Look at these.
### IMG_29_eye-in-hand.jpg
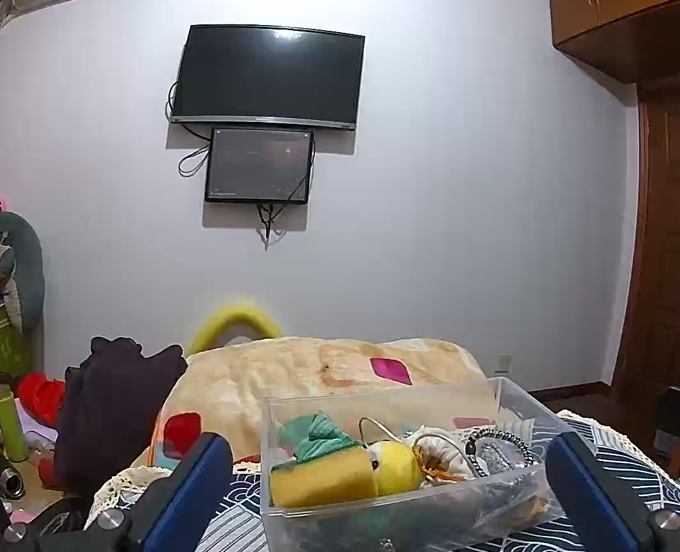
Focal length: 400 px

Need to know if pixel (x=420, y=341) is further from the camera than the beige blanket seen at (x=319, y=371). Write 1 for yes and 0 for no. 1
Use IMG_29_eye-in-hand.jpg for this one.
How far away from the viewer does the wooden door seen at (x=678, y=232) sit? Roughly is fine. The depth is 1559 mm.
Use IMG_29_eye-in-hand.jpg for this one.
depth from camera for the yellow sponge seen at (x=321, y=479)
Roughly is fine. It's 210 mm away.
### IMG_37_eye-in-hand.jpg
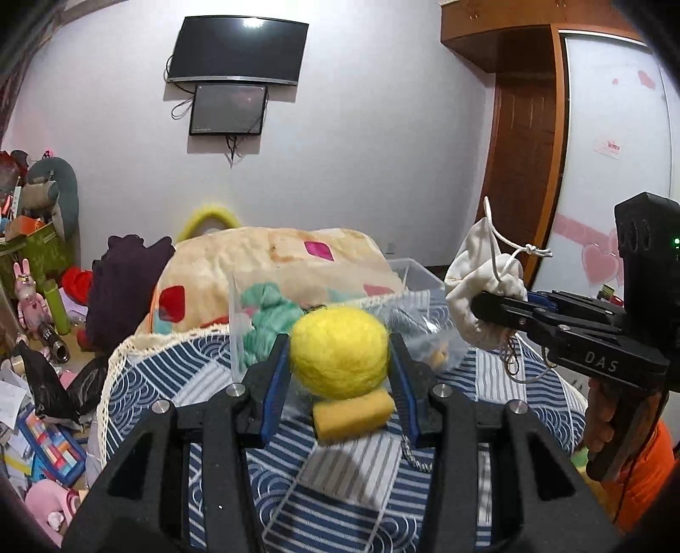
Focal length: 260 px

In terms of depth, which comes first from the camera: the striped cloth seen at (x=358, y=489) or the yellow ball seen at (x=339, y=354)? The yellow ball is closest.
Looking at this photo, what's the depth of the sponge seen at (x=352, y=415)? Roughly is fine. Maybe 185 mm.
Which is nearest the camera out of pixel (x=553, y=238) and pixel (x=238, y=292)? Pixel (x=238, y=292) is in front.
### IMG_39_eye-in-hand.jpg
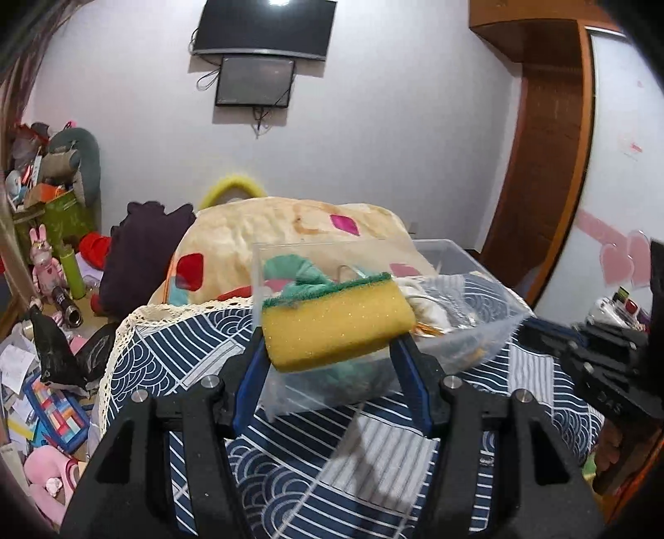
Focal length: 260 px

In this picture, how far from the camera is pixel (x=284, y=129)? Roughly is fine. Pixel (x=284, y=129) sits about 1256 mm away.
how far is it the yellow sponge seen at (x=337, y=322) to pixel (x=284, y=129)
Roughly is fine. That's roughly 1426 mm.
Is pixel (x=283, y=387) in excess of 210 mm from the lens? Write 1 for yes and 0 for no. 0
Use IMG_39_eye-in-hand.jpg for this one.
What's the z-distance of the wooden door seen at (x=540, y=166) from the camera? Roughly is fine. Maybe 1431 mm.
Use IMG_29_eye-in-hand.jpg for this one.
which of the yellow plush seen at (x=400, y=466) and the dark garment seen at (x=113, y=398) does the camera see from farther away The dark garment is farther.
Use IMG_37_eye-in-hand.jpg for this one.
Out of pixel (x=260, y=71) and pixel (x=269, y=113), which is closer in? Pixel (x=260, y=71).
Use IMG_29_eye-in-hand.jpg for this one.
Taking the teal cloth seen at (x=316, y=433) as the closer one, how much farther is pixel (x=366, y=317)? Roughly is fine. Looks like 1394 mm.
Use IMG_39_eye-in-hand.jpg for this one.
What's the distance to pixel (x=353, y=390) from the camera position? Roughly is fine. Around 177 mm.
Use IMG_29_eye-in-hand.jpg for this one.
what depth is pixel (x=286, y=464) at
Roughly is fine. Roughly 225 mm from the viewpoint.
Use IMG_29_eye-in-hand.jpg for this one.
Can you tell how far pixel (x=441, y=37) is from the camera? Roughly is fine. I'd say 1573 mm.
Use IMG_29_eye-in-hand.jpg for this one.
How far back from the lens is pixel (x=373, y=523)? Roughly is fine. Estimated at 211 mm.
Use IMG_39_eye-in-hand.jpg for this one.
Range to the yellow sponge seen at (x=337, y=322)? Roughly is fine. Looks like 108 mm.
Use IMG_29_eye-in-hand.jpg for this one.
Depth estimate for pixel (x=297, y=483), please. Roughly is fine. It's about 211 mm away.
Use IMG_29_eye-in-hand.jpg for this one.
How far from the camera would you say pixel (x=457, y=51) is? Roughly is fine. That's 1597 mm.
